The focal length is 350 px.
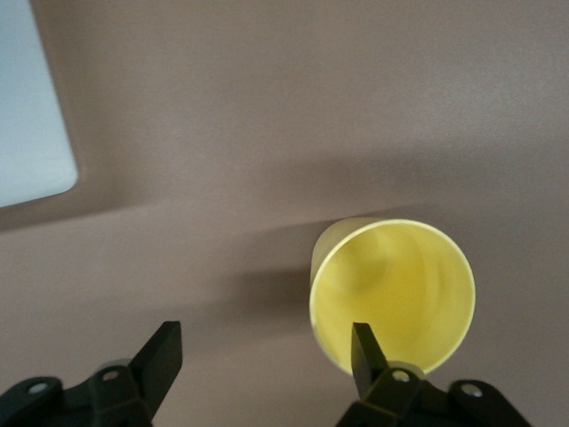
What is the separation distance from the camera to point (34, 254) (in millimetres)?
228

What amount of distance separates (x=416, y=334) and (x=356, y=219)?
0.074 metres

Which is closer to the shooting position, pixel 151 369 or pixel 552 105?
pixel 151 369

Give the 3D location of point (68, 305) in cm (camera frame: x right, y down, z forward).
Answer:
(-15.0, 6.0, 23.4)

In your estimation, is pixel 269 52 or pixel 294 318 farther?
pixel 294 318

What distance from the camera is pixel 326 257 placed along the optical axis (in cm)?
15.3

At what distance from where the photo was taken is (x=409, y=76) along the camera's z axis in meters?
0.219

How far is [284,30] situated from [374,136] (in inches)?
3.44

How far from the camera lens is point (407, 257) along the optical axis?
0.217m

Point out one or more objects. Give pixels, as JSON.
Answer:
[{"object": "clear box", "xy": [31, 107]}]

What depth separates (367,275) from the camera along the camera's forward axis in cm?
23.3

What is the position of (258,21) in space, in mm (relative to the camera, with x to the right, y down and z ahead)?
(-18, -121, 212)

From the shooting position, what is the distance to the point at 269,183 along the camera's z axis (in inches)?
8.91

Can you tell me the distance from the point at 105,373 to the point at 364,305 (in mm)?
160

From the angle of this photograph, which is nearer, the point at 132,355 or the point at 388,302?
the point at 388,302

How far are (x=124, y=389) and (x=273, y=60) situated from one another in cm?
19.2

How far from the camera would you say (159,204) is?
0.742 ft

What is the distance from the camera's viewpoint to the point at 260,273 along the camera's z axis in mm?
234
